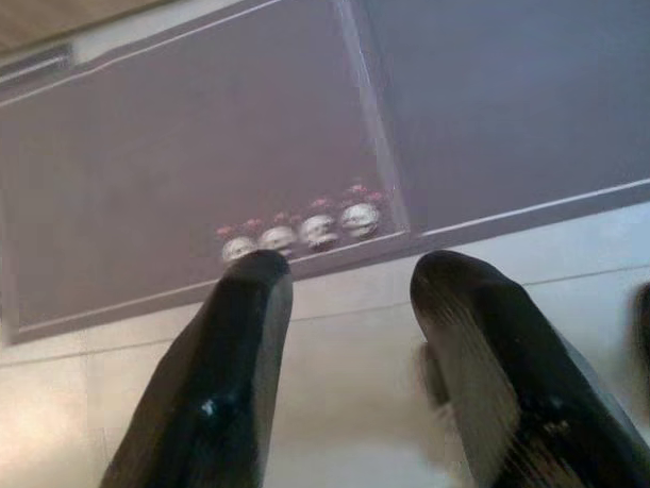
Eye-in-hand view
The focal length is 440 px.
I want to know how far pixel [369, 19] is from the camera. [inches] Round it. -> Its depth is about 25 in.
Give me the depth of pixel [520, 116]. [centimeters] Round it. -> Close to 59 cm.
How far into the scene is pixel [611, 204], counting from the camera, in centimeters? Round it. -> Estimated at 57 cm.
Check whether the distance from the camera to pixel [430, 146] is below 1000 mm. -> yes
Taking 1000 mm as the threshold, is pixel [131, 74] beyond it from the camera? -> no
